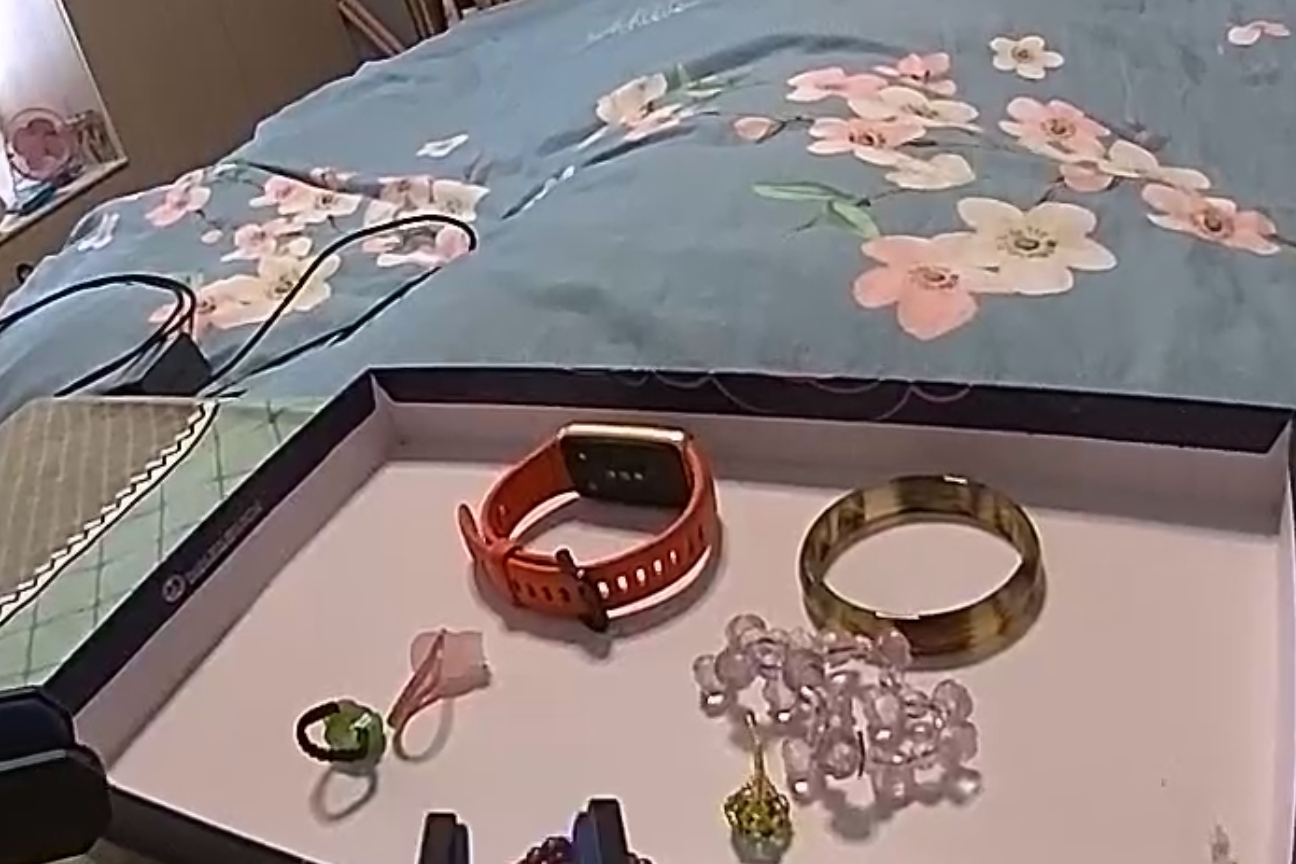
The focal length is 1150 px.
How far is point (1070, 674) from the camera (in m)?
0.238
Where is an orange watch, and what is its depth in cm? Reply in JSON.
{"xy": [581, 465], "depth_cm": 33.5}
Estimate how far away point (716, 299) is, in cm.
54.9
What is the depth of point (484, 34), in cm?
136.6
